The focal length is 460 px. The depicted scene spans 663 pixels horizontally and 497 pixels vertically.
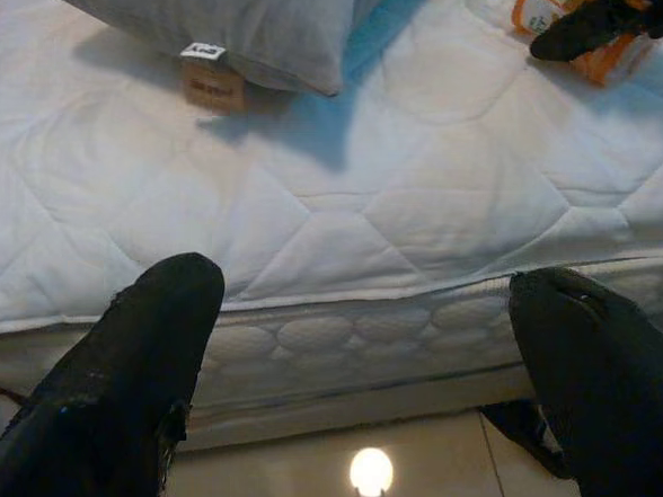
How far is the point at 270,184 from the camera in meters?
0.35

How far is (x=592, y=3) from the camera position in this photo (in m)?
0.31

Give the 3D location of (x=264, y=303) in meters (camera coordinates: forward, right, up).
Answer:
(0.376, -0.055, -0.045)

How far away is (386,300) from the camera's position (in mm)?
393

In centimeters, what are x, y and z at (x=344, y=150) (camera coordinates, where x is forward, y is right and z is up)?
(35.2, 0.9, 7.4)

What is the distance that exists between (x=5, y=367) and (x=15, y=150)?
0.19m

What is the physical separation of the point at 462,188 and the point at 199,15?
212 millimetres

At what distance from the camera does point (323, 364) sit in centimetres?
47.6

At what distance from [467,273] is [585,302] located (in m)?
0.30

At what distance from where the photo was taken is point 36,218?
356 mm

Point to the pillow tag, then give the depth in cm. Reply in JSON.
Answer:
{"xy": [209, 78], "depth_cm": 30.9}

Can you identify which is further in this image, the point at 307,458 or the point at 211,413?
the point at 307,458

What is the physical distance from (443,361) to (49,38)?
514mm

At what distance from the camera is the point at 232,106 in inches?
13.21

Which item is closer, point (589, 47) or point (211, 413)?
point (589, 47)

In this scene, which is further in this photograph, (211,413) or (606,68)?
(211,413)

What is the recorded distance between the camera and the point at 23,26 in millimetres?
458

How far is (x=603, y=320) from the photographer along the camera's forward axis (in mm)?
74
